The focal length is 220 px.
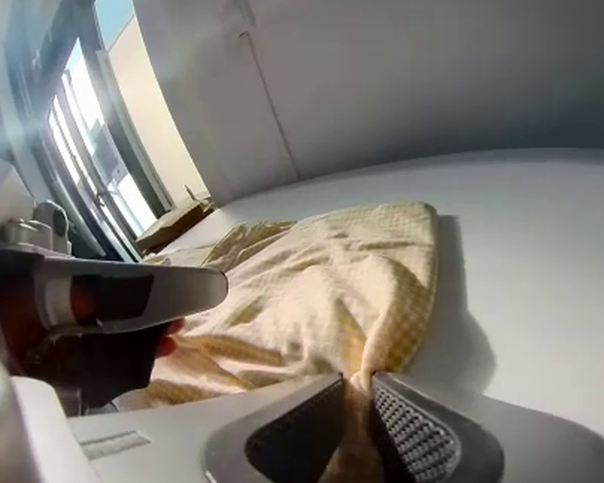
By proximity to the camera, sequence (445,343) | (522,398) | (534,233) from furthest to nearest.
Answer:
(534,233) → (445,343) → (522,398)

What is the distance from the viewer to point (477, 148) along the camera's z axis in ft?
1.39

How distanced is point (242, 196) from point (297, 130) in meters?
0.32

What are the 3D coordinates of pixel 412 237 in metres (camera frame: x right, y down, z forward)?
(0.090, -0.004, 0.169)

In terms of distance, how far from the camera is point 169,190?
1.48 metres

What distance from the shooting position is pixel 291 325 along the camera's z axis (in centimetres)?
14.8

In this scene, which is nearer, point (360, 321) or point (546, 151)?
point (360, 321)

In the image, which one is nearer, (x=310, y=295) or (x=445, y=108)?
(x=310, y=295)

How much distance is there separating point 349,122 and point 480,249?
1.667ft

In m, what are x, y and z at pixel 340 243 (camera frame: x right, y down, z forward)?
(0.034, 0.002, 0.196)

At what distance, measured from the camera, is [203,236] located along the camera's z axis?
1.906 feet

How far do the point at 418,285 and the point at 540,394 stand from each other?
0.318ft

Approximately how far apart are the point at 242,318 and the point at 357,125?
54.8cm

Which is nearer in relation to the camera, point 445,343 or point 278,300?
point 445,343

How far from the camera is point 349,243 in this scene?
0.19 meters

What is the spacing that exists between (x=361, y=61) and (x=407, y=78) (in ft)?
0.38

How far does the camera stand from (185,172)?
131.1 cm

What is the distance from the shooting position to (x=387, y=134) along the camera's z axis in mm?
521

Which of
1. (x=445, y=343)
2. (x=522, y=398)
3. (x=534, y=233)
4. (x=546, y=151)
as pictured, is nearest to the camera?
(x=522, y=398)

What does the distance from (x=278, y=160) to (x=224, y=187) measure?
0.25 m

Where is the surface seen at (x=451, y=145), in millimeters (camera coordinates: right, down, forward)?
(351, -250, 455)

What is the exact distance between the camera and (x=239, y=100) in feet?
2.11

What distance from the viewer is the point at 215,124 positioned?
2.368 ft
